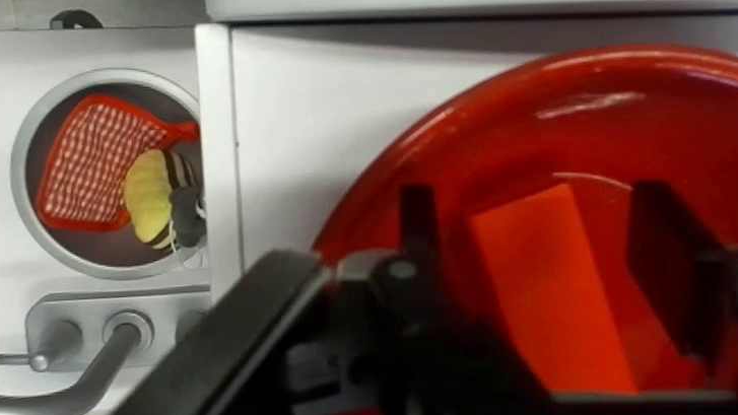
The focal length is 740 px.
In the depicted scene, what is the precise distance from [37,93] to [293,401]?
0.52m

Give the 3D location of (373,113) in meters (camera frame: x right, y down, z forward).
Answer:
(0.001, -0.027, 0.209)

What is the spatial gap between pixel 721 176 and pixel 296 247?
11.6 cm

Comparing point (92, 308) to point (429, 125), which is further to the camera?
point (92, 308)

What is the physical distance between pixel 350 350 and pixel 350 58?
0.405ft

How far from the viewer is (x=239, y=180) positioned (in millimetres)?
210

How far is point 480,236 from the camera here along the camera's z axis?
0.19 metres

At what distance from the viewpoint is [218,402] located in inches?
3.92

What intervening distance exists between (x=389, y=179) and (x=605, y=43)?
9.0 cm

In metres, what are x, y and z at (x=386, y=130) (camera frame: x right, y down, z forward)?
(0.005, -0.022, 0.210)

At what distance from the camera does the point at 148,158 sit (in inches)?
24.02

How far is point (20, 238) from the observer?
59.1 centimetres

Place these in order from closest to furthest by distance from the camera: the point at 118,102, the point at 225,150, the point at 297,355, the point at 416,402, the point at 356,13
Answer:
the point at 416,402
the point at 297,355
the point at 356,13
the point at 225,150
the point at 118,102

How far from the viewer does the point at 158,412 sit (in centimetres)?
9.5

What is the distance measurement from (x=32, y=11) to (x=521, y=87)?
38.72 inches

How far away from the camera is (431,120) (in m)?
0.16

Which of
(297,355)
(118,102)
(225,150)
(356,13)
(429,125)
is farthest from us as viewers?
(118,102)

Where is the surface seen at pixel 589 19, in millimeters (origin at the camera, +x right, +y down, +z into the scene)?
(63, -54, 206)

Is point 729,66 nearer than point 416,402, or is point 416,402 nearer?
point 416,402

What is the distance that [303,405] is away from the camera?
0.391 ft

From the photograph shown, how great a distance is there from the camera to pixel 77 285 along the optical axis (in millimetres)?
601

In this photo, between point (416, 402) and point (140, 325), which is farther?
point (140, 325)

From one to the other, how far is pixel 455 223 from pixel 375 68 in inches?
1.94
